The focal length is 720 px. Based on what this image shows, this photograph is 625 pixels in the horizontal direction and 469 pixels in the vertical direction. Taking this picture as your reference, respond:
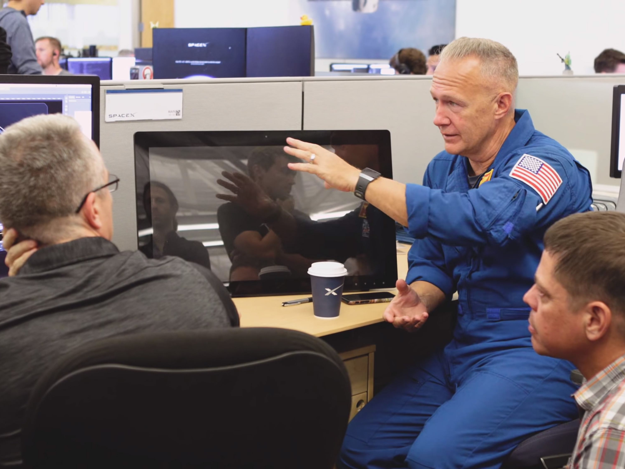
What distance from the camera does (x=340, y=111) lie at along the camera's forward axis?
2118 mm

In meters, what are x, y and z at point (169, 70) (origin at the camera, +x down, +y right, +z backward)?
(-0.78, -0.68, -3.40)

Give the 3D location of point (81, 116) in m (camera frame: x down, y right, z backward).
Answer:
(-0.27, -0.54, -1.65)

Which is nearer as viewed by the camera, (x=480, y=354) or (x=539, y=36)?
(x=480, y=354)

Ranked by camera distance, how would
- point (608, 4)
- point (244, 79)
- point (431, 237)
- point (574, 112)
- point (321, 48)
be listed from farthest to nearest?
point (321, 48) → point (608, 4) → point (574, 112) → point (244, 79) → point (431, 237)

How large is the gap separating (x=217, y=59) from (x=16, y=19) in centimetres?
156

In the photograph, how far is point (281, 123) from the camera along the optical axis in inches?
80.2

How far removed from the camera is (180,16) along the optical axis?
332 inches

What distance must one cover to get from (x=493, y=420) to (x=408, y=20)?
6231 millimetres

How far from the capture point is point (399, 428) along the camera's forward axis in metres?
1.65

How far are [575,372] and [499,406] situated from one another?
0.16m

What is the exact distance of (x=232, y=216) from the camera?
169 cm

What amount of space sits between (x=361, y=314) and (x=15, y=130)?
0.85 metres

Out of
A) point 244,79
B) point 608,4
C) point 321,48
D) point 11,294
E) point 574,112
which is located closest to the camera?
point 11,294

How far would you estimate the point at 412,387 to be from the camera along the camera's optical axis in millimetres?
1728

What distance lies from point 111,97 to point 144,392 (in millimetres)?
1237

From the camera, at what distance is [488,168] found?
1689 millimetres

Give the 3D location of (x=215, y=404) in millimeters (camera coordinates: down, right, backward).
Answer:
(189, -108, -796)

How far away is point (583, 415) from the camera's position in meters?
1.24

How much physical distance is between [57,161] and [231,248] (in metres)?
0.69

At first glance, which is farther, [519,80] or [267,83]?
[519,80]

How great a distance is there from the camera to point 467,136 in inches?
65.4

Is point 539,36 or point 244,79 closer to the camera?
point 244,79
